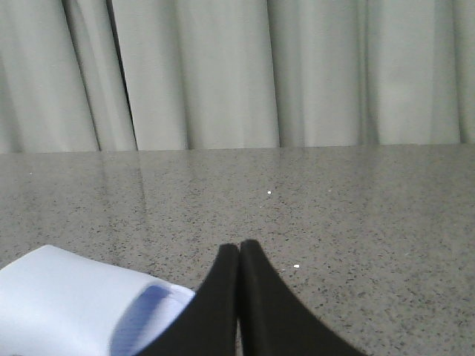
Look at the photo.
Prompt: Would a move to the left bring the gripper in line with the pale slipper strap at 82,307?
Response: Yes

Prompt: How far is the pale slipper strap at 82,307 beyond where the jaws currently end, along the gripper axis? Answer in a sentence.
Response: Along where the gripper points, the separation between its tips and the pale slipper strap at 82,307 is 6.2 cm.

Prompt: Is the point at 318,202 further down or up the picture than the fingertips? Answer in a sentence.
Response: The point at 318,202 is further up in the picture.

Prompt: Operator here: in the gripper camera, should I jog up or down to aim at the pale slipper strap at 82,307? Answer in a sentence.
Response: Going by the hand-eye camera, the hand must shift toward the pale slipper strap at 82,307 down.

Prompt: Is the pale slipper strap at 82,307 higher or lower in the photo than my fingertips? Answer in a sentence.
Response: The pale slipper strap at 82,307 is lower in the photo.

